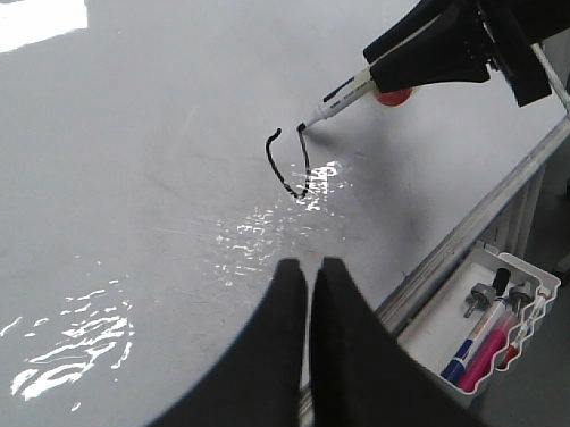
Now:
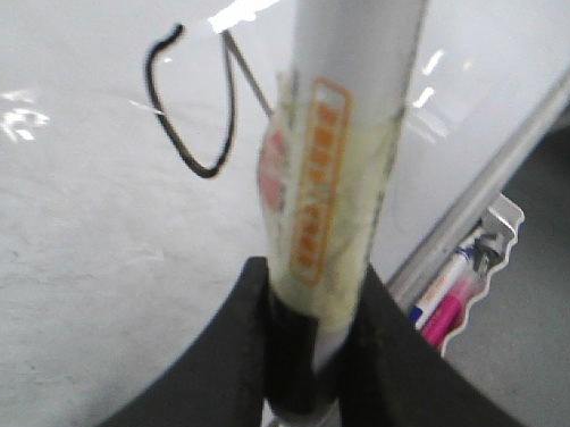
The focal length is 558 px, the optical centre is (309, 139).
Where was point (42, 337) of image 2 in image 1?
[237, 263]
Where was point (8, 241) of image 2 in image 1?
[221, 218]
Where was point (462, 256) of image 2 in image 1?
[500, 302]
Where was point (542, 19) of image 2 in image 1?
[502, 114]
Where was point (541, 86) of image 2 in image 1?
[513, 156]
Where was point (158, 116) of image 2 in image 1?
[274, 168]
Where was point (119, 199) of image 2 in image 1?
[262, 205]
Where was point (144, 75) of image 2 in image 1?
[266, 150]
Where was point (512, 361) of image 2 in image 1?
out of view
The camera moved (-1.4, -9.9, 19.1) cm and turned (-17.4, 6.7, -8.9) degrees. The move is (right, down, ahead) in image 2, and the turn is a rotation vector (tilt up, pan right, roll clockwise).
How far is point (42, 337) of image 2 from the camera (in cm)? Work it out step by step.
In image 1: (237, 263)
Lens distortion: small
Without the rotation = (237, 263) rotated by (17.4, -6.7, 8.9) degrees = (166, 75)
Disparity in y = 75 - 337 = -262 px
Pixels from centre = 75 - 139 = -64 px
Depth = (focal length * move down - pixels from centre * move ahead) / disparity = (558 * (-9.9) - (-64) * 19.1) / (-262) = (-5524.2 - (-1222.4)) / (-262) = -4301.8 / (-262) = 16.4 cm
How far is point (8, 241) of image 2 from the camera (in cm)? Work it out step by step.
In image 1: (221, 218)
Lens distortion: small
Without the rotation = (221, 218) rotated by (17.4, -6.7, 8.9) degrees = (153, 27)
Disparity in y = 27 - 241 = -214 px
Pixels from centre = 27 - 139 = -112 px
Depth = (focal length * move down - pixels from centre * move ahead) / disparity = (558 * (-9.9) - (-112) * 19.1) / (-214) = (-5524.2 - (-2139.2)) / (-214) = -3385 / (-214) = 15.8 cm
